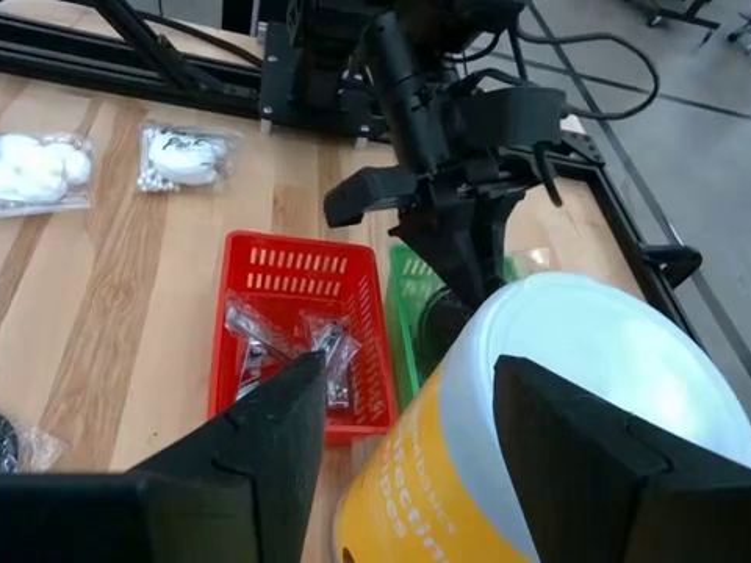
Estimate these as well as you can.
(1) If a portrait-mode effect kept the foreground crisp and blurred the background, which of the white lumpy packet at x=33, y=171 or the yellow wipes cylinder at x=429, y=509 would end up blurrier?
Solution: The white lumpy packet.
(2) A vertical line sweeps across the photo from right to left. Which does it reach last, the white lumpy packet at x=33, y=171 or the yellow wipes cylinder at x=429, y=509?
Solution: The white lumpy packet.
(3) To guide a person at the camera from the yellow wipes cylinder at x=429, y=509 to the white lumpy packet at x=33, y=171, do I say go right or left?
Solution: Left.
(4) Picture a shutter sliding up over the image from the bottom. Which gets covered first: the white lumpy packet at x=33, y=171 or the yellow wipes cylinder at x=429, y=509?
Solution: The yellow wipes cylinder.
